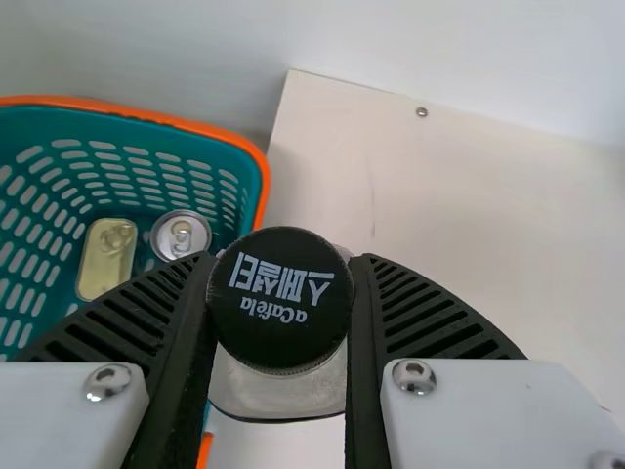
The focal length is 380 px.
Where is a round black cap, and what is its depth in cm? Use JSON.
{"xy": [280, 285], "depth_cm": 10.2}
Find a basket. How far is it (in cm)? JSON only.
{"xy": [83, 161], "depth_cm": 41.6}
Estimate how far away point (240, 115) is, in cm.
54.5
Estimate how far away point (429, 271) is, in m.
0.390
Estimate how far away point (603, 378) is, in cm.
37.1
